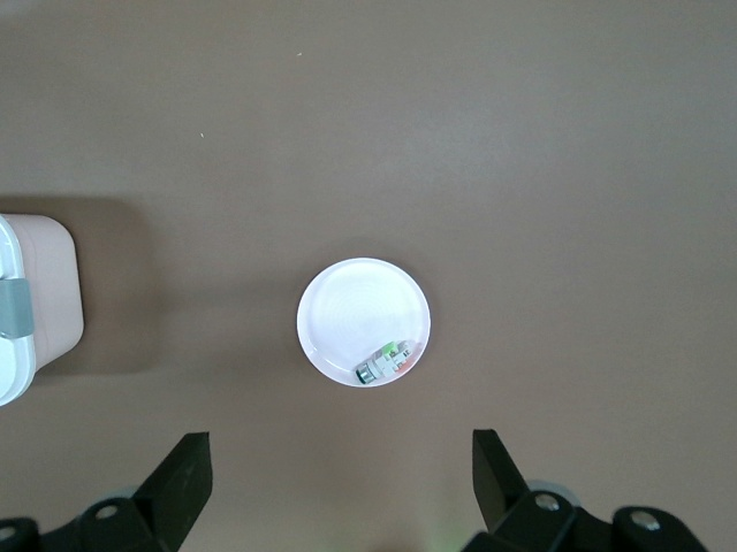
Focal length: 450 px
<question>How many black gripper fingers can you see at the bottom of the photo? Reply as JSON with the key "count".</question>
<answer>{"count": 2}</answer>
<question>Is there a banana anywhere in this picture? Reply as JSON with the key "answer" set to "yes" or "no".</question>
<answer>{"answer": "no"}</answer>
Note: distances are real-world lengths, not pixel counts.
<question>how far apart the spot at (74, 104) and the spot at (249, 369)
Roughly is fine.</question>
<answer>430 mm.</answer>
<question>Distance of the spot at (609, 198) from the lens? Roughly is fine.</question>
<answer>595 mm.</answer>
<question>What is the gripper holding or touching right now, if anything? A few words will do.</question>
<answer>Nothing at all</answer>
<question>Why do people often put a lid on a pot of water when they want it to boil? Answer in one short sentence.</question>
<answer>The lid traps heat so the water boils faster.</answer>
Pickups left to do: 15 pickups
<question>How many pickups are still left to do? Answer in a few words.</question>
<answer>15 pickups</answer>
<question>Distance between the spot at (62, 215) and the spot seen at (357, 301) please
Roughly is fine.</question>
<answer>426 mm.</answer>
